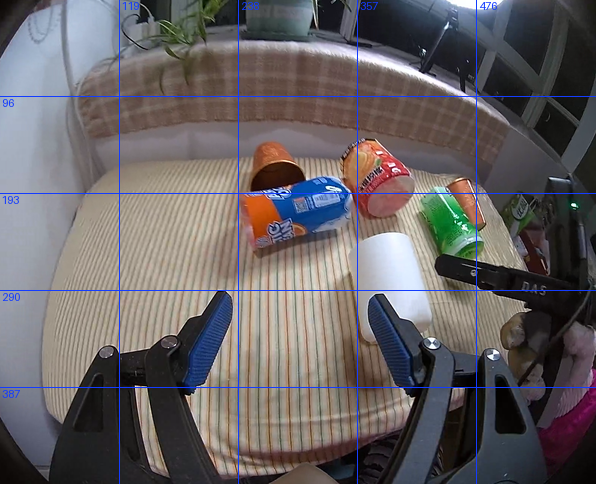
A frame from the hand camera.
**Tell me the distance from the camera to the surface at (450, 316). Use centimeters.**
23.9 cm

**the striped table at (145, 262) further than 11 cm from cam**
yes

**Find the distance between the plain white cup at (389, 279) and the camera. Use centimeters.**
19.1 cm

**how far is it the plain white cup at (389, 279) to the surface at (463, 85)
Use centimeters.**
47.6 cm

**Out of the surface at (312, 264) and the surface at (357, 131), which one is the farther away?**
the surface at (357, 131)

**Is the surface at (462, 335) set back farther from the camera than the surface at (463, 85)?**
no

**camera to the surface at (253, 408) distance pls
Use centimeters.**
16.5 cm

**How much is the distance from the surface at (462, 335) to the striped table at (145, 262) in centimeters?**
40.3 cm

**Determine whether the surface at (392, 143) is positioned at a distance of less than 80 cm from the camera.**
yes

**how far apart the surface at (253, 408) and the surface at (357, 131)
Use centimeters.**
42.1 cm

